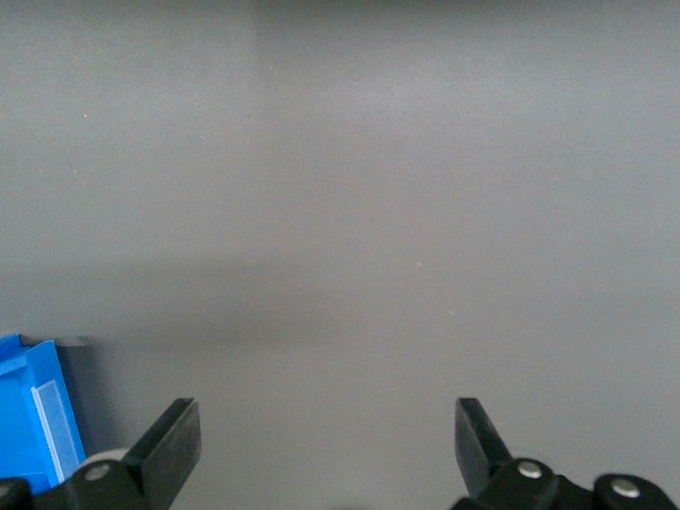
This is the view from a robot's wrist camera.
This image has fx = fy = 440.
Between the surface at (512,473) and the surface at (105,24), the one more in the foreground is the surface at (512,473).
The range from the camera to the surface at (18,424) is 63.1 centimetres.
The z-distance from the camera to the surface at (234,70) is 52.1 centimetres.
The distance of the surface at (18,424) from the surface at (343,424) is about 47.1 centimetres.
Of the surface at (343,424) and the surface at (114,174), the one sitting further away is the surface at (343,424).
